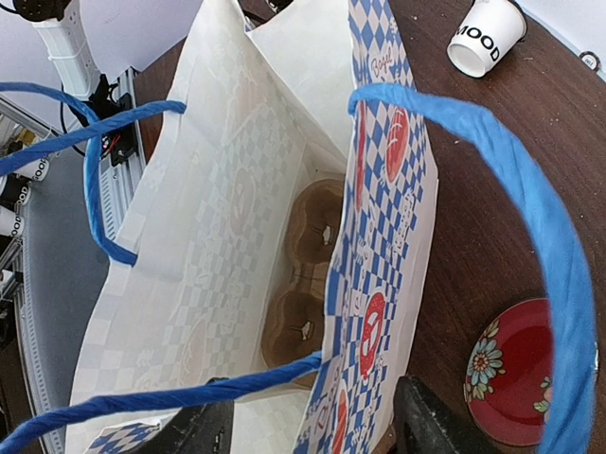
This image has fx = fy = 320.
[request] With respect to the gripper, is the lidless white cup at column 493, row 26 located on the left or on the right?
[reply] right
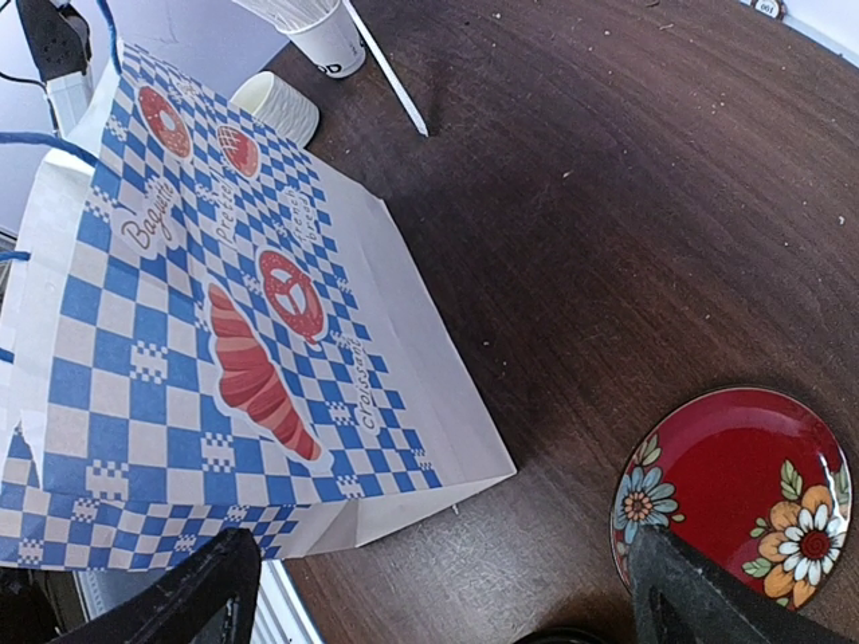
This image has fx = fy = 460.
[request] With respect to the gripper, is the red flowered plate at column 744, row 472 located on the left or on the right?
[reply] right
